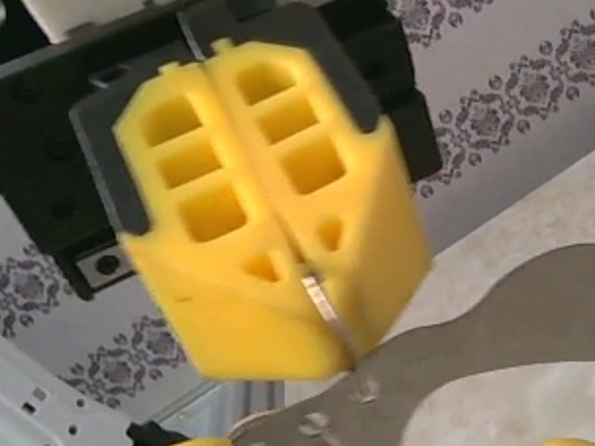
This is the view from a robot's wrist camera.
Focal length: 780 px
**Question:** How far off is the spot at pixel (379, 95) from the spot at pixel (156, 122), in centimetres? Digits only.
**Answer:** 6.9

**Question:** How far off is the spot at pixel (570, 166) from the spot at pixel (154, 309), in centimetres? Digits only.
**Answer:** 46.3

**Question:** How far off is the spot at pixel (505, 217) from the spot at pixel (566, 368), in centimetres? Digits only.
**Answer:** 23.4

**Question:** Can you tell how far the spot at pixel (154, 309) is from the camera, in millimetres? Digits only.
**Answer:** 838

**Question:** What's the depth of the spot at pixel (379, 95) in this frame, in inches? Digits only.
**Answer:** 7.7

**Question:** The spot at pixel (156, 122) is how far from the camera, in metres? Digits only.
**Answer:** 0.148

